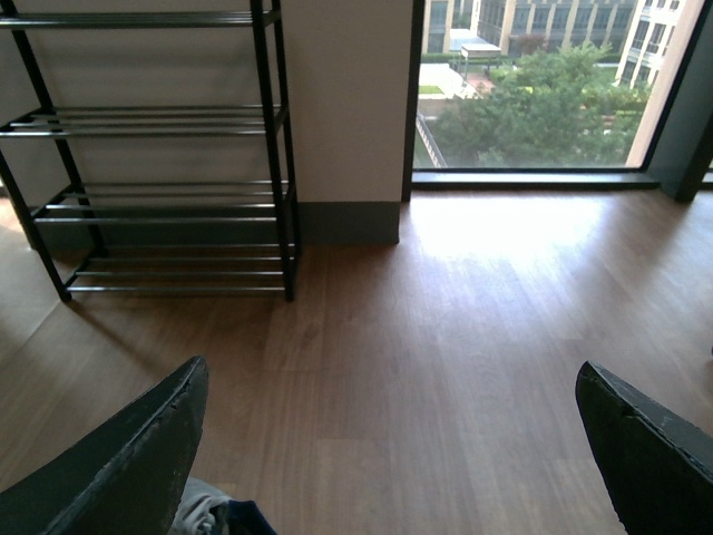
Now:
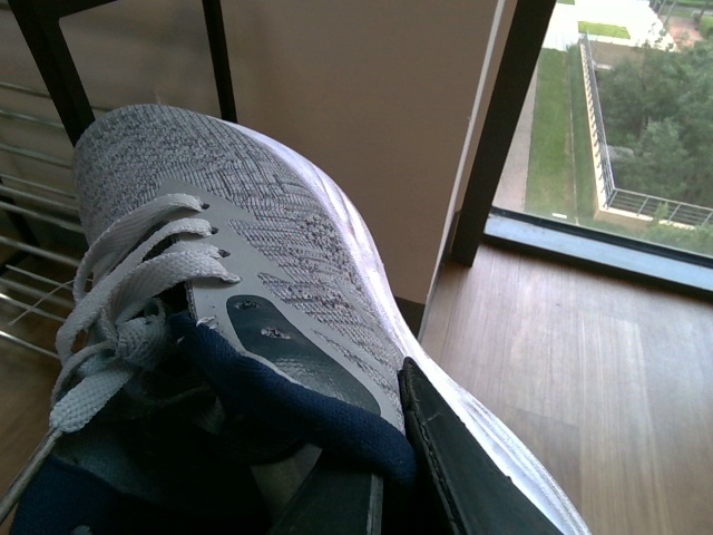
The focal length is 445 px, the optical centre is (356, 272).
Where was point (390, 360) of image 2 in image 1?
moved
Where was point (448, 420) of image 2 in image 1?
on the gripper
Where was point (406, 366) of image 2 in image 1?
on the gripper
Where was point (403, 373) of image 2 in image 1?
on the gripper
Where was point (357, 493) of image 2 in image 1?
on the gripper
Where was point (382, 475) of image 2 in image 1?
on the gripper
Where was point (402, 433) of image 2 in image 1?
on the gripper
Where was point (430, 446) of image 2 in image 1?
on the gripper
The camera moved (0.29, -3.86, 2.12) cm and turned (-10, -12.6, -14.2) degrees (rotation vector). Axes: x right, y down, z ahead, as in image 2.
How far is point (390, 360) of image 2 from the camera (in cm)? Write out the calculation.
Same point in image 1: it moved, so can't triangulate
Estimated depth: about 9.2 cm
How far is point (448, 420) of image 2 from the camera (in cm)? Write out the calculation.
Same point in image 1: it moves with the camera, so can't triangulate
Estimated depth: about 7.5 cm
